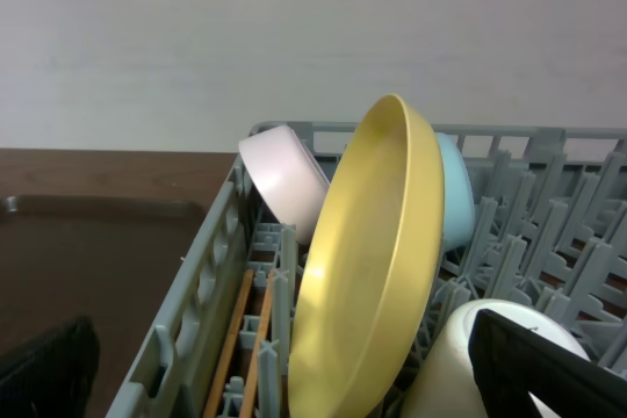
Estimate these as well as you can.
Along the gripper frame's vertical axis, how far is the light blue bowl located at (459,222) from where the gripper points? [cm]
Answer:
down 6.1 centimetres
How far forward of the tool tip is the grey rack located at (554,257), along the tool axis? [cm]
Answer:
22.5 centimetres
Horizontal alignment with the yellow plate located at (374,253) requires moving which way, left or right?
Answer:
right
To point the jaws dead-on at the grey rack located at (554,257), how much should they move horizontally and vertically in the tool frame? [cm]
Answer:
right 25.6 centimetres, down 11.4 centimetres
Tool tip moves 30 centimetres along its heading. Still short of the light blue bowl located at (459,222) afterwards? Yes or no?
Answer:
no
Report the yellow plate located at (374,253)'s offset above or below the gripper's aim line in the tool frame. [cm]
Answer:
down 5.7 centimetres
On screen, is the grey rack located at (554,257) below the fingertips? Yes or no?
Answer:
no
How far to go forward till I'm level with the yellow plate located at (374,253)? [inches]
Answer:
5.4 inches
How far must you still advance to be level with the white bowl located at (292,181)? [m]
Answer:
0.221 metres
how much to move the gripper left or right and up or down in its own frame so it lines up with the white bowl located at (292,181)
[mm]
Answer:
right 12 millimetres, down 39 millimetres
